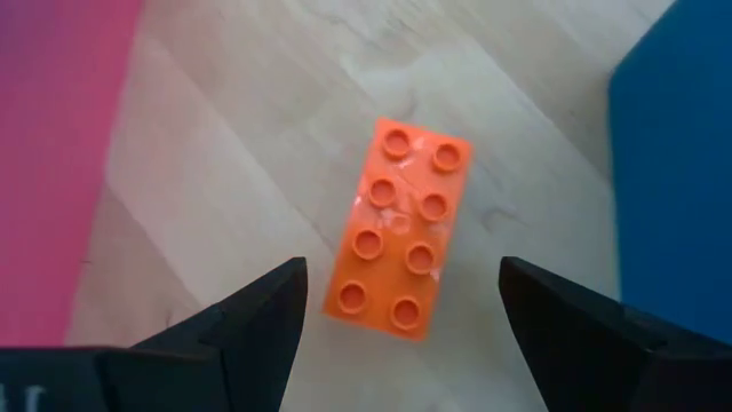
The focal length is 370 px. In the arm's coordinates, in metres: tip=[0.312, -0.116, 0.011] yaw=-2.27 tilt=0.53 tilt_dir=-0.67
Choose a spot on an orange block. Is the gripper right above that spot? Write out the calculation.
Orange block: at (399, 227)
Spot straight below the gripper: (403, 271)
Offset right in the image: about -0.001 m
Offset up in the image: about 0.012 m
Image right, in the arm's axes = (cos(yaw), sin(yaw)) = (cos(-2.27), sin(-2.27)) = (-0.644, -0.765)
Image up, in the arm's axes = (-sin(yaw), cos(yaw)) = (0.765, -0.644)
Move = offset right * image right + offset up * image up = -0.001 * (-0.644, -0.765) + 0.012 * (0.765, -0.644) = (0.010, -0.007) m
New position = tip + move = (0.312, -0.116) + (0.010, -0.007) = (0.322, -0.123) m
Length of the move = sqrt(0.010^2 + (-0.007)^2) = 0.012 m
Lined up (within 0.02 m)? 0.012 < 0.02, so yes
